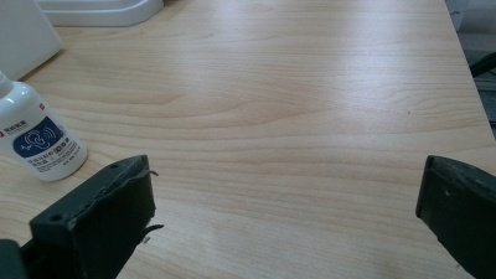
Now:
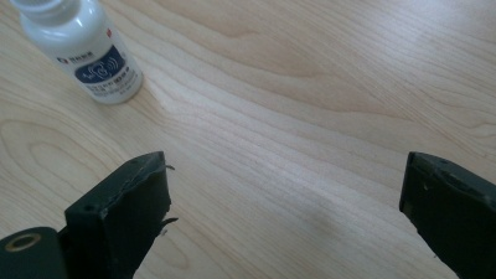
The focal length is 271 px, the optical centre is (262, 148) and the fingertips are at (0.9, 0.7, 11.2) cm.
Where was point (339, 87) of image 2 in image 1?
[261, 107]
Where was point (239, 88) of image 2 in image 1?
[175, 134]
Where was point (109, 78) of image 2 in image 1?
[48, 148]
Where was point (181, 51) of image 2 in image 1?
[122, 125]
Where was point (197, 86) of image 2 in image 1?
[137, 143]
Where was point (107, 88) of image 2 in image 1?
[48, 159]
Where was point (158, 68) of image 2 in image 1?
[101, 142]
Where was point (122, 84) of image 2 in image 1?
[63, 155]
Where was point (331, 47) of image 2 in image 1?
[248, 85]
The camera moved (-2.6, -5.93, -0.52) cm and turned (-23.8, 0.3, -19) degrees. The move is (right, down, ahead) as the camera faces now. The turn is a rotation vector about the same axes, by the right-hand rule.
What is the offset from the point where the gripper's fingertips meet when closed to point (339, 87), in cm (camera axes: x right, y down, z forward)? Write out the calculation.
Match in image 1: (261, 107)
Lens distortion: small
Corrected for the turn = (261, 107) rotated by (23.8, -0.3, 19) degrees = (296, -19)
Shift in y = -19 - 87 = -106 px
Pixels from centre = -19 - 148 = -167 px
Depth = (focal length * move down - pixels from centre * move ahead) / shift = (271 * (-5.93) - (-167) * (-0.52)) / (-106) = (-1607.03 - 86.84) / (-106) = -1693.87 / (-106) = 16.0 cm
Right of the camera = (x - centre x) * depth / focal length = (339 - 262) * 16.0 / 271 = 4.5 cm
Down from the camera = (y - centre y) * depth / focal length = (87 - 148) * 16.0 / 271 = -3.6 cm
From the fingertips = (right, down, depth) - fingertips = (4.5, -3.6, 16.0) - (0.9, 0.7, 11.2) = (3.6, -4.3, 4.8) cm
Is that point where the fingertips would close? no
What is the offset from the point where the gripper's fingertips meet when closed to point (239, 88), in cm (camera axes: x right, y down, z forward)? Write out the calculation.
Match in image 1: (175, 134)
Lens distortion: small
Corrected for the turn = (175, 134) rotated by (23.8, -0.3, 19) degrees = (192, -21)
Shift in y = -21 - 88 = -109 px
Pixels from centre = -21 - 148 = -169 px
Depth = (focal length * move down - pixels from centre * move ahead) / shift = (271 * (-5.93) - (-169) * (-0.52)) / (-109) = (-1607.03 - 87.88) / (-109) = -1694.91 / (-109) = 15.5 cm
Right of the camera = (x - centre x) * depth / focal length = (239 - 262) * 15.5 / 271 = -1.3 cm
Down from the camera = (y - centre y) * depth / focal length = (88 - 148) * 15.5 / 271 = -3.4 cm
From the fingertips = (right, down, depth) - fingertips = (-1.3, -3.4, 15.5) - (0.9, 0.7, 11.2) = (-2.2, -4.1, 4.3) cm
Is that point where the fingertips would close? no
